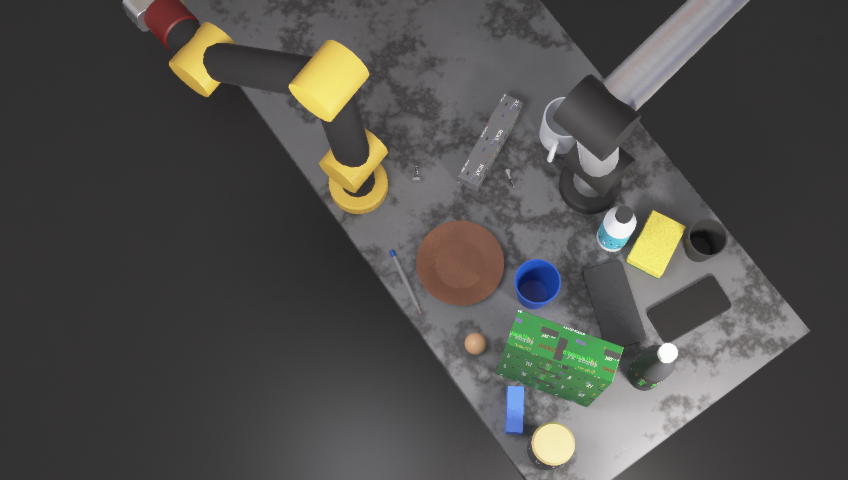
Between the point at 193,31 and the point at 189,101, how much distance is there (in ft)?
4.34

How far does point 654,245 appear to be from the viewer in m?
2.16

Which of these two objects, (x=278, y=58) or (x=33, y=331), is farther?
(x=33, y=331)

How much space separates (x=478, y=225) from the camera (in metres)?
2.19

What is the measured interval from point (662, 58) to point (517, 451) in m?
0.77

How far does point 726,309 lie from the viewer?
215.2 cm

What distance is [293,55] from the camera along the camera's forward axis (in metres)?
1.80

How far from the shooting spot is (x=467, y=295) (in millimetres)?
2159

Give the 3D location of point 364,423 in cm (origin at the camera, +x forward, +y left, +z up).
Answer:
(299.0, 15.3, -47.1)

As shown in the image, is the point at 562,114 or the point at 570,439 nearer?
the point at 562,114

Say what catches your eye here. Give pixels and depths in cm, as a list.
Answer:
- can (550, 446): 198.6 cm
- box (490, 142): 221.3 cm

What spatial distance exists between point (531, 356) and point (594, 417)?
12.42 inches

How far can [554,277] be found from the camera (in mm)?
2099

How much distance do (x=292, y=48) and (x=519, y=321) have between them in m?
0.80

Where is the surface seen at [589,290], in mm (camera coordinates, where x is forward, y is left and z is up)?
(2163, -307, -94)

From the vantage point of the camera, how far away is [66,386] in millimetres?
3020

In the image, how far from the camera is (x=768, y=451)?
116.76 inches

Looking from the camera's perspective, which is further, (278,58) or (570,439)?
(570,439)
